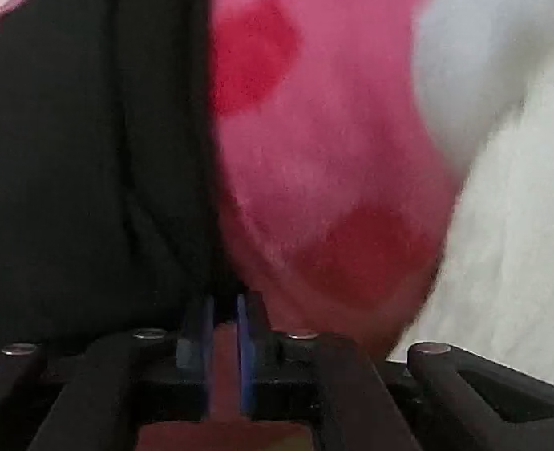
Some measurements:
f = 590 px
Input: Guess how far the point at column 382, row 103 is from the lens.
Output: 0.166 m
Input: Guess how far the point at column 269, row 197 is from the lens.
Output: 0.181 m
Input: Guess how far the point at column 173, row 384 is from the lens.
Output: 0.088 m
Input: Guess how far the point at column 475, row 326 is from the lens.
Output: 0.132 m
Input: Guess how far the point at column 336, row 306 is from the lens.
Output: 0.187 m
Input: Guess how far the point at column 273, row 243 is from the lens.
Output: 0.184 m
